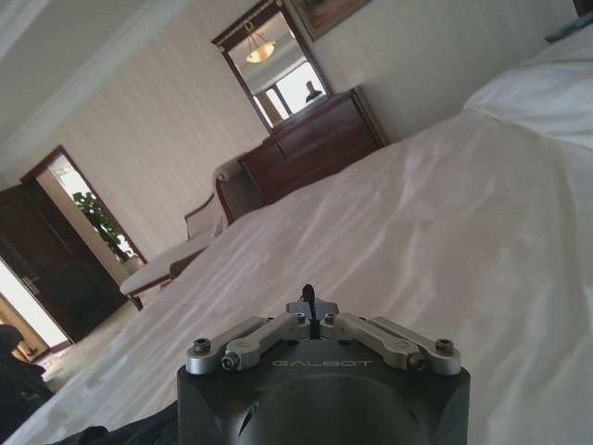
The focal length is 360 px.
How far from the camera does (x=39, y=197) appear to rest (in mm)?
4565

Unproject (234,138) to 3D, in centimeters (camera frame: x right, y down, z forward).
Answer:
(-57.0, -87.2, 362.3)

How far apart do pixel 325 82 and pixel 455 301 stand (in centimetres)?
308.2

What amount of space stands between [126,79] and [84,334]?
120.09 inches

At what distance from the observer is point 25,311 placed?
4358 mm

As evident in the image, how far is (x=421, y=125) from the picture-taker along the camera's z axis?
312.4 cm

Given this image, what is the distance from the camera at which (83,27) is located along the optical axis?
9.839 ft

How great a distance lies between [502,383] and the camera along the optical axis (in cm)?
28.5

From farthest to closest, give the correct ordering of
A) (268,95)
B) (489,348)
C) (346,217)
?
(268,95), (346,217), (489,348)

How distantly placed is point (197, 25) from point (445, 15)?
2.110 metres

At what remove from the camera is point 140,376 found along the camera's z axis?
0.696 metres

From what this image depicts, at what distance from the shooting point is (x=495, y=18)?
2.709 m

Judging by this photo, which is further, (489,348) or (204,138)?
(204,138)

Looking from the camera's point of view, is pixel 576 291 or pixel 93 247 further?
pixel 93 247

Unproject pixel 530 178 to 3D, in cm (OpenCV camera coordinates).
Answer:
(37.3, -7.5, 56.4)

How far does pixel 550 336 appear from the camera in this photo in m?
0.298

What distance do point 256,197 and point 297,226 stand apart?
248.9 cm

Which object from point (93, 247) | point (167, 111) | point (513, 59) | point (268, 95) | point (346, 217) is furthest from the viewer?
point (93, 247)

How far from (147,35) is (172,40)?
0.264 metres

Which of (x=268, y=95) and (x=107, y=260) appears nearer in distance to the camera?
(x=268, y=95)

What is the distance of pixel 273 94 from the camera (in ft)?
10.922

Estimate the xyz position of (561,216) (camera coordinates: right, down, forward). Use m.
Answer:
(0.332, -0.012, 0.445)

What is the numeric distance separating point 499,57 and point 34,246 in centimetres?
518.7
